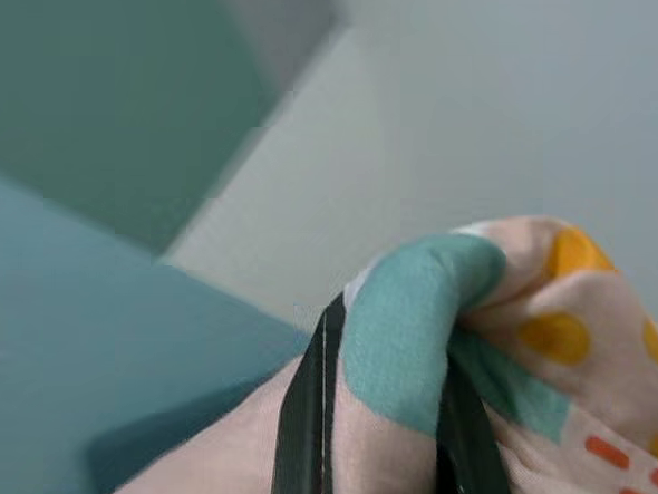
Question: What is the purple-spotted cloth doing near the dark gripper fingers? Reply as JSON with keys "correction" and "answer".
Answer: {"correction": "The spots on the cloth are yellow, not purple.", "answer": "It is bunched up between the gripper fingers."}

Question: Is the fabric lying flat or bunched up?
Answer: The fabric is bunched up, with raised folds.

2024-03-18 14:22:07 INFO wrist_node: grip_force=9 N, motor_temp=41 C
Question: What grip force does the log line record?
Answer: 9 N

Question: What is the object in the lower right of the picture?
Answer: a patterned cloth

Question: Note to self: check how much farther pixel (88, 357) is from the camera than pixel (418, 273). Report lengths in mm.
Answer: approximately 726 millimetres

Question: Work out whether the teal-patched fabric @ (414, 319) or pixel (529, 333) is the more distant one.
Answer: pixel (529, 333)

